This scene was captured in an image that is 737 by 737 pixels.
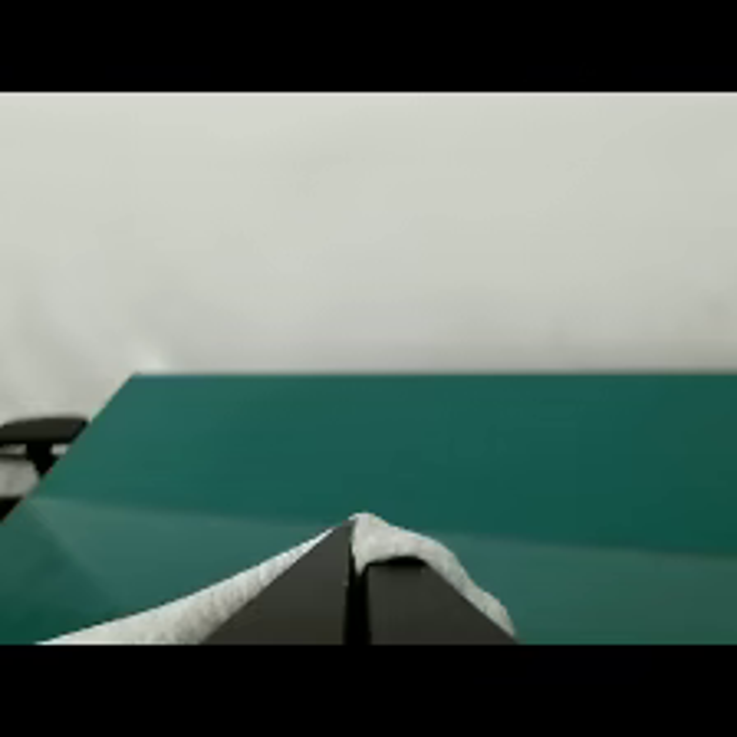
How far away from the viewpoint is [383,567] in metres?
0.13

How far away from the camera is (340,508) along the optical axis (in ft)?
2.69

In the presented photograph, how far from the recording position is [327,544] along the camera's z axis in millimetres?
142

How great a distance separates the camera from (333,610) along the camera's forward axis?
0.12 meters

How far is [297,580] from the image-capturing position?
0.12m
